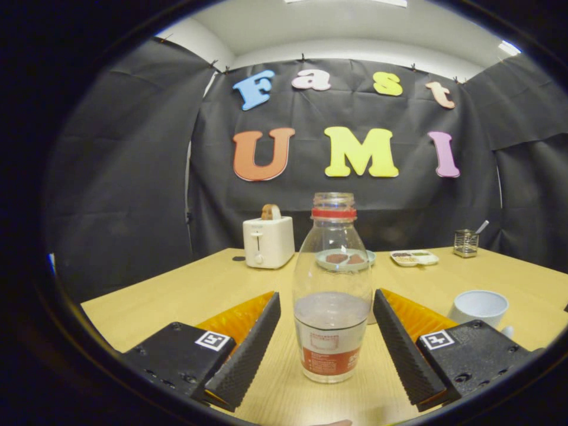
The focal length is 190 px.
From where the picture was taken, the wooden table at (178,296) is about 14.1 in away.
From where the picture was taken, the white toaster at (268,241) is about 21.9 in away.
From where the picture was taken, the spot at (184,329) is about 2.9 in away.
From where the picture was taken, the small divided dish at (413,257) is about 20.2 in away.
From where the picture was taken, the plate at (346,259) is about 4.6 in away.
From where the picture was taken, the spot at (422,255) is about 20.5 in away.
